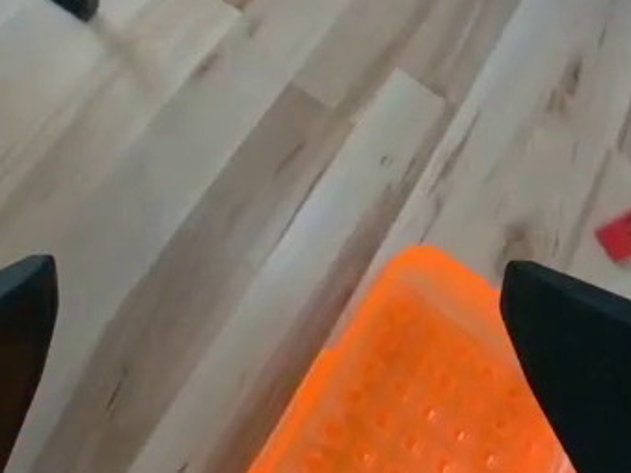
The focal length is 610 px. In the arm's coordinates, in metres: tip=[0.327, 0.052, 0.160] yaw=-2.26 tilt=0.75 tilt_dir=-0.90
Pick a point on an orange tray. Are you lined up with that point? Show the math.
Orange tray: at (440, 405)
Spot straight below the gripper: (187, 369)
Gap right in the image ≈ 0.120 m
Gap up in the image ≈ -0.014 m
Image right, in the arm's axes = (cos(yaw), sin(yaw)) = (cos(-2.26), sin(-2.26)) = (-0.636, -0.772)
Image up, in the arm's axes = (-sin(yaw), cos(yaw)) = (0.772, -0.636)
Move = gap right × image right + gap up × image up = 0.120 × (-0.636, -0.772) + (-0.014) × (0.772, -0.636) = (-0.087, -0.084) m
Goal = tip + move = (0.327, 0.052) + (-0.087, -0.084) = (0.240, -0.032) m
Distance to move = √((-0.087)² + (-0.084)²) = 0.121 m
Lined up (within 0.02 m)? 0.121 ≥ 0.02, so no
